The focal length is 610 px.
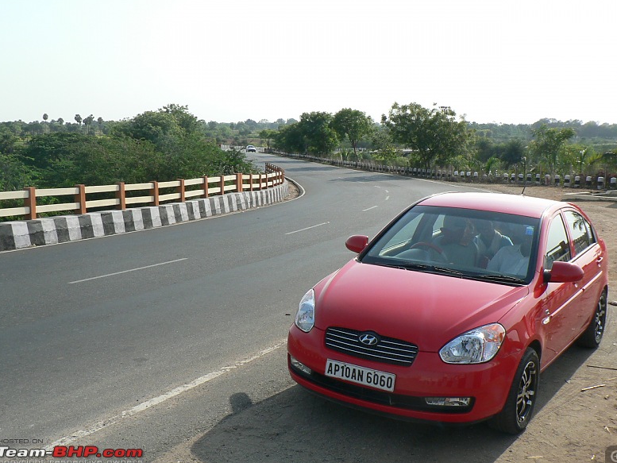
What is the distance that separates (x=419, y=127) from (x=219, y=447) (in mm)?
56833

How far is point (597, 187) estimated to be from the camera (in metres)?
37.9

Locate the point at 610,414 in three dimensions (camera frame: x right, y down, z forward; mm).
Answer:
(2487, 1505, 5005)

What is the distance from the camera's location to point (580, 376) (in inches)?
233

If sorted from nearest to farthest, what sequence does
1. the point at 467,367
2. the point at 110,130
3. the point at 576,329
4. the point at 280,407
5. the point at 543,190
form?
the point at 467,367, the point at 280,407, the point at 576,329, the point at 543,190, the point at 110,130

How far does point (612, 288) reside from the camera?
9855 mm

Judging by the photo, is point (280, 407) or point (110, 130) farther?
point (110, 130)

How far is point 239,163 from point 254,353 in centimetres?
2844

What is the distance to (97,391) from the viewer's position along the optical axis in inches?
206

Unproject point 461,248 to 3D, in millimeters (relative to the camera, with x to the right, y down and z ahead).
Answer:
(1403, 160, 5561)

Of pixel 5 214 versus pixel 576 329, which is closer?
pixel 576 329

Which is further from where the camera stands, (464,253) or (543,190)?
(543,190)

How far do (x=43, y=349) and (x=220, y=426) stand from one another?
279 cm

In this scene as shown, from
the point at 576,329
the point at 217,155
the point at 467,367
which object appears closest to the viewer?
the point at 467,367

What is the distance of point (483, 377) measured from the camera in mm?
4154

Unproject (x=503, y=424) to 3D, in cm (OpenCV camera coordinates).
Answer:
(142, 141, 443)

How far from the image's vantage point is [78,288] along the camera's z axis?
9434mm

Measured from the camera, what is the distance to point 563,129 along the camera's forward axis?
76311mm

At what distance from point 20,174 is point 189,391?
3044cm

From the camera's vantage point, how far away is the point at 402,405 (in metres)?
4.18

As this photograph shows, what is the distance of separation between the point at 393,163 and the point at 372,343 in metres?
63.6

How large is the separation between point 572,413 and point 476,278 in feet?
4.44

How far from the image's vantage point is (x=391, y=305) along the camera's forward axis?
452 centimetres
